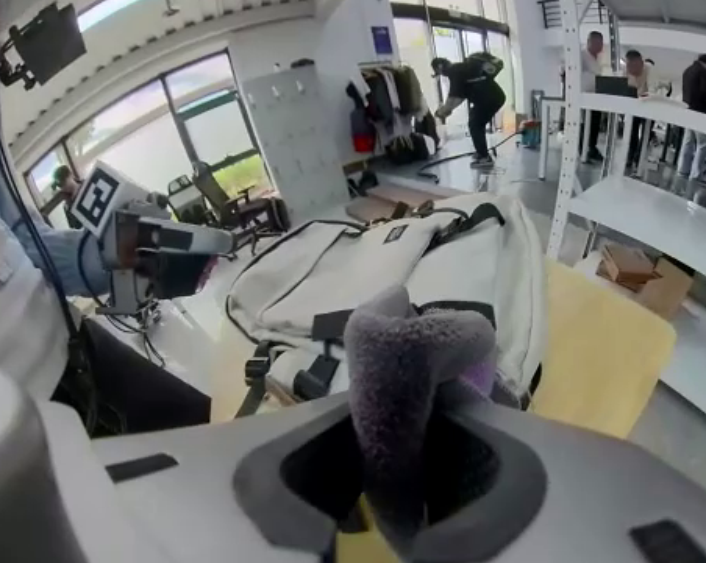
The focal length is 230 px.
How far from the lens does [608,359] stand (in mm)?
172

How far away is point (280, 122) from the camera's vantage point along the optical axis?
2.46 meters

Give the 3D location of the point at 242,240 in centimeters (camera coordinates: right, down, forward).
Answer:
(-144.6, -51.7, 301.1)

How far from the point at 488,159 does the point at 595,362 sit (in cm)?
295.0

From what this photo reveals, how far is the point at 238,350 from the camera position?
0.38 meters

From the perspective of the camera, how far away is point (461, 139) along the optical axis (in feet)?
12.32

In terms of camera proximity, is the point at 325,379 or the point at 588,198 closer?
the point at 325,379

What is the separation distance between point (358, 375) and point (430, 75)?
511.7cm

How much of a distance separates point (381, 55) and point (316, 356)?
4.18m

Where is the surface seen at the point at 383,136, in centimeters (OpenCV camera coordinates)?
(40.3, -223.6, 325.5)

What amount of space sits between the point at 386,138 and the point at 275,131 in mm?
1689

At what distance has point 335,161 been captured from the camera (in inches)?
115.31

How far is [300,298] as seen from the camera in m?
0.31

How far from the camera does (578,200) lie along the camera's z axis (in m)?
0.57

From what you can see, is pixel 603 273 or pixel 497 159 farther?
pixel 497 159

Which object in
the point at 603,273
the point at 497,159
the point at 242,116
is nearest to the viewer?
the point at 603,273

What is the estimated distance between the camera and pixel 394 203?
91.24 inches
